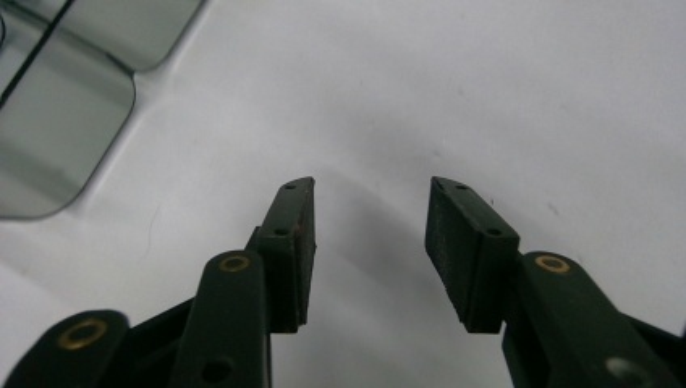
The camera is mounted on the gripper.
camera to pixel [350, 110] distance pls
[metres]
About 0.135 m

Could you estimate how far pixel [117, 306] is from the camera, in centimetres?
About 12.7 cm

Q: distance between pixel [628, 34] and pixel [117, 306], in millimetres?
About 221 mm

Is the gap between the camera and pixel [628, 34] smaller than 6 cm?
No

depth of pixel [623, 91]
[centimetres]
About 13.5 cm

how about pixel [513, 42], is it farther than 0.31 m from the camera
No

